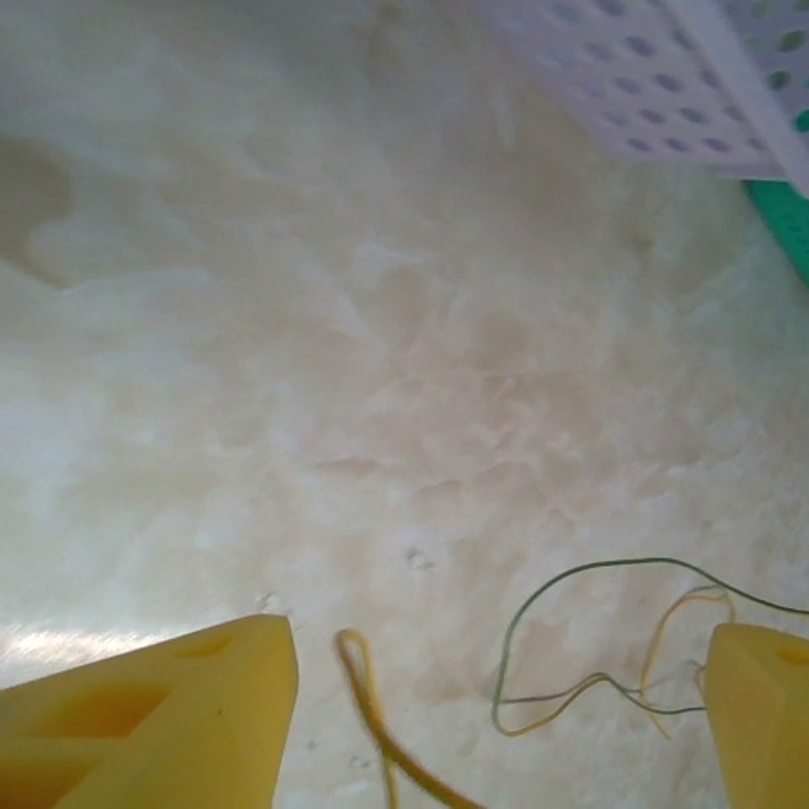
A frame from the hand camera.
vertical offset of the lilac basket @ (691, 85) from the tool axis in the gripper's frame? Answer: That's 7.3 centimetres up, gripper frame.
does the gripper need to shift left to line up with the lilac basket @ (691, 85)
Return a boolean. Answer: False
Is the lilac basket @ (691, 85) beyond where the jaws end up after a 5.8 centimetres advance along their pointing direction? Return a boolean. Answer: True
